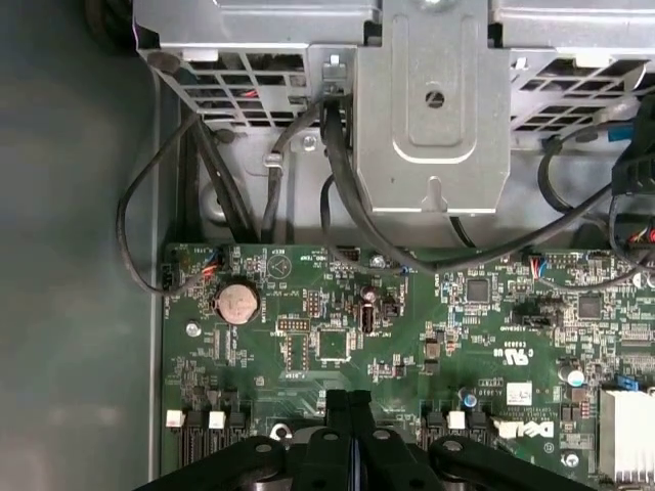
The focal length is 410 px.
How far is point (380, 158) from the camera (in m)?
0.128
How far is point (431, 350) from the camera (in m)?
0.207
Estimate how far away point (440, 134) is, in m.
0.127
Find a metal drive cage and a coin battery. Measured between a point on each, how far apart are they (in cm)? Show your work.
Metal drive cage: pixel (435, 102), depth ≈ 12.8 cm
Coin battery: pixel (238, 304), depth ≈ 20.4 cm
Offset in the image plane ≈ 10.7 cm
Depth offset = 20.4 − 12.8 = 7.6 cm
Distance = √(offset in the image plane² + depth offset²) = √(10.7² + 7.6²) = 13.1 cm
